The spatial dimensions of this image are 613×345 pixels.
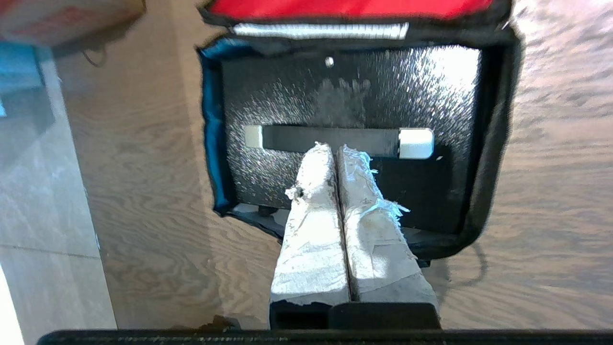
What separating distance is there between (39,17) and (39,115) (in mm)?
328

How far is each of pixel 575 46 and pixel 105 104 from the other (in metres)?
0.780

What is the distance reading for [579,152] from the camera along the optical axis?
1.140 ft

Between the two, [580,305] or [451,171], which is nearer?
[451,171]

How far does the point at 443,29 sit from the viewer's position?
9.91 inches

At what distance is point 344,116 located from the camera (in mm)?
299

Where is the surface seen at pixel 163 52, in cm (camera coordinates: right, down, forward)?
(-26.1, -22.1, 55.5)

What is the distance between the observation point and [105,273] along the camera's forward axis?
0.765 meters

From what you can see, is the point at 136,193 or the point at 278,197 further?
the point at 136,193

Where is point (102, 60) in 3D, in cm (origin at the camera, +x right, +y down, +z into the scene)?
(-41.8, -23.3, 62.2)

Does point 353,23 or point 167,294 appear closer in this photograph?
point 353,23

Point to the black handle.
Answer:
(331, 139)

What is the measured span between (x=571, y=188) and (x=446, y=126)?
0.702 ft

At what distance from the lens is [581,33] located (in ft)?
1.076

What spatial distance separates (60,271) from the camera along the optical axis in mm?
838

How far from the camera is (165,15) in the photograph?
21.17 inches

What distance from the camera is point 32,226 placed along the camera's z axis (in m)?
0.847

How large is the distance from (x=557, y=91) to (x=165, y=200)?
65.1cm
